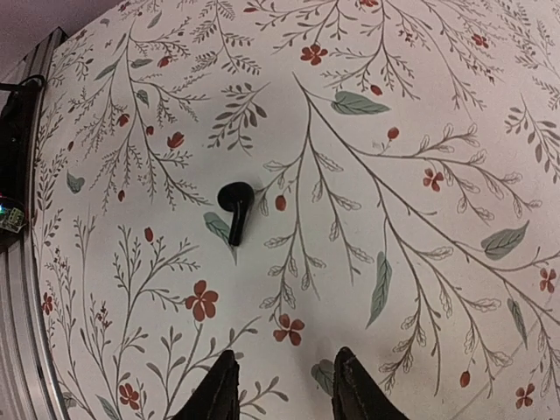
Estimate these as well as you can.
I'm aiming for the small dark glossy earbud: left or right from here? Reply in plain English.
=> Left, I think.
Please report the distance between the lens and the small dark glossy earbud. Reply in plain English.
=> Maybe 14.9 cm.
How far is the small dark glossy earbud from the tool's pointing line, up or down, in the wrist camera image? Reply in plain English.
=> Shift 2.8 cm up to line up.
